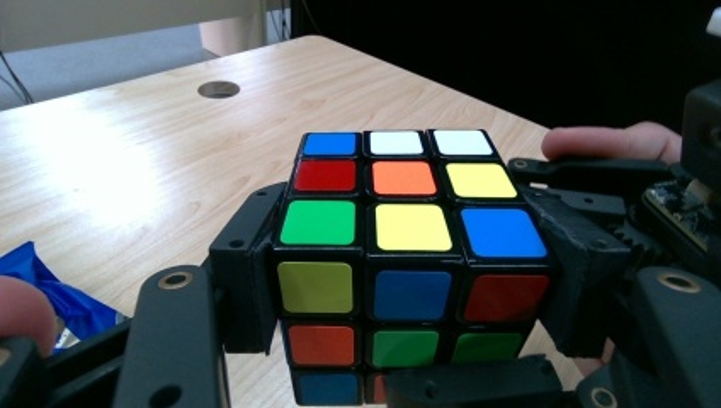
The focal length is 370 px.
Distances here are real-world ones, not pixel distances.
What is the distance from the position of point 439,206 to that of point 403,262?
0.065 ft

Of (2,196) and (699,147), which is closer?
(699,147)

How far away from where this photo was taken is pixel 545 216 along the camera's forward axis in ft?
0.268

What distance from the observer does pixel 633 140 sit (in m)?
0.152

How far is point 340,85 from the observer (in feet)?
1.618

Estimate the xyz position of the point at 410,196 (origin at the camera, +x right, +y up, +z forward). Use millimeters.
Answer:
(12, 2, 86)

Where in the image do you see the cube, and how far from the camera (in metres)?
(400, 255), 0.070 metres

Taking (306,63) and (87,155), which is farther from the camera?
(306,63)

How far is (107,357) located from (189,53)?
2461 millimetres

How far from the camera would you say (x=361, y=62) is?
564 mm

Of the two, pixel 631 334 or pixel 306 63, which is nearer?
pixel 631 334

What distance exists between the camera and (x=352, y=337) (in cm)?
8.5

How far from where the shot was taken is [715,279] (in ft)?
0.334

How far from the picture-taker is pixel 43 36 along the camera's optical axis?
123.7cm

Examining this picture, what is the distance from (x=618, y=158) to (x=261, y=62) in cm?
48.8

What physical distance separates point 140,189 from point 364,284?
0.972ft

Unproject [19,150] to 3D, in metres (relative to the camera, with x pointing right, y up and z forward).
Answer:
(-0.303, 0.048, 0.326)

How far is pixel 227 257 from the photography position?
0.225 ft
